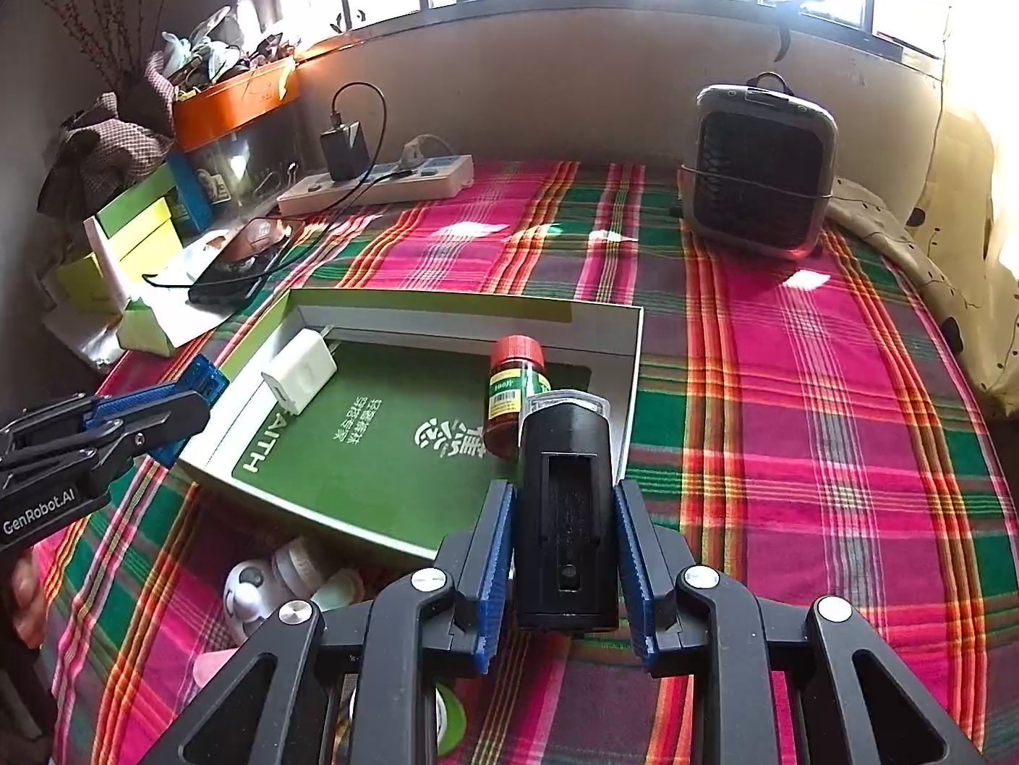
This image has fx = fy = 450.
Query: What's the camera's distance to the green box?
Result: The camera is 10.5 inches from the green box.
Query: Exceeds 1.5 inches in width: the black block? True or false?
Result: false
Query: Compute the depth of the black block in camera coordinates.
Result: It's 4.2 inches away.
